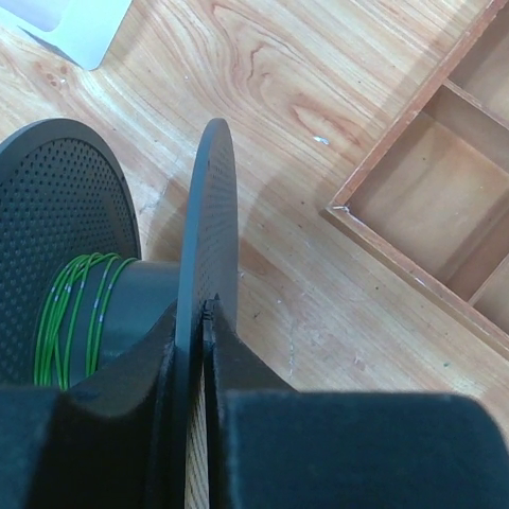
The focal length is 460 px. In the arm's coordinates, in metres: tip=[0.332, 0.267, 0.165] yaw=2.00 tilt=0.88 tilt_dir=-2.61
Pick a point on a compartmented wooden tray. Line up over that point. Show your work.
Compartmented wooden tray: pixel (503, 198)
Spot straight below the gripper: (235, 282)
Offset right in the picture ≈ 0.160 m
Offset up in the picture ≈ 0.052 m
Picture right, in the arm's axes = (cos(yaw), sin(yaw)) = (cos(2.00), sin(2.00)) = (-0.416, 0.909)
Picture up, in the arm's axes = (-sin(yaw), cos(yaw)) = (-0.909, -0.416)
Move = offset right × picture right + offset up × picture up = 0.160 × (-0.416, 0.909) + 0.052 × (-0.909, -0.416) = (-0.114, 0.124) m
Target = tip + move = (0.332, 0.267) + (-0.114, 0.124) = (0.218, 0.391) m
Distance to move = √((-0.114)² + 0.124²) = 0.168 m
Lined up to begin with (within 0.02 m)? 0.168 ≥ 0.02, so no
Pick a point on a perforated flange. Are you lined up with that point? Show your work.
Perforated flange: pixel (44, 207)
Spot straight below the gripper: (235, 282)
Offset right in the picture ≈ -0.063 m
Offset up in the picture ≈ 0.037 m
Picture right, in the arm's axes = (cos(yaw), sin(yaw)) = (cos(2.00), sin(2.00)) = (-0.416, 0.909)
Picture up, in the arm's axes = (-sin(yaw), cos(yaw)) = (-0.909, -0.416)
Move = offset right × picture right + offset up × picture up = -0.063 × (-0.416, 0.909) + 0.037 × (-0.909, -0.416) = (-0.007, -0.073) m
Target = tip + move = (0.332, 0.267) + (-0.007, -0.073) = (0.325, 0.194) m
Distance to move = √((-0.007)² + (-0.073)²) = 0.073 m
Lined up (within 0.02 m)? 0.073 ≥ 0.02, so no
